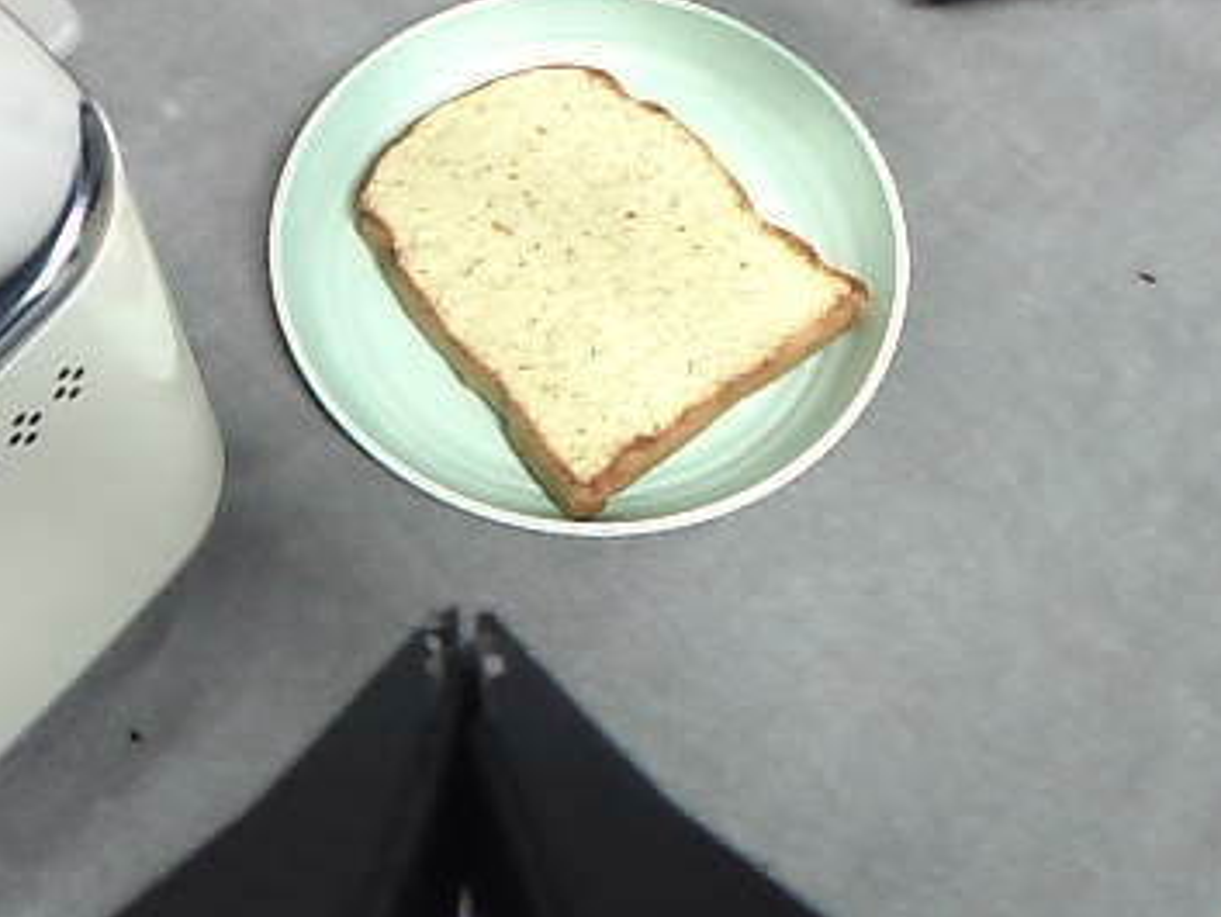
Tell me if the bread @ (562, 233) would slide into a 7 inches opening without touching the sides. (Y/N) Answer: Y
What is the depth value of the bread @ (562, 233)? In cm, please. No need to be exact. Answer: around 50 centimetres
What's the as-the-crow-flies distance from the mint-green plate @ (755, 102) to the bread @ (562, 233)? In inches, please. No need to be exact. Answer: around 4 inches
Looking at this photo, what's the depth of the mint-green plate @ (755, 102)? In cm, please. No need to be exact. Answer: around 54 centimetres
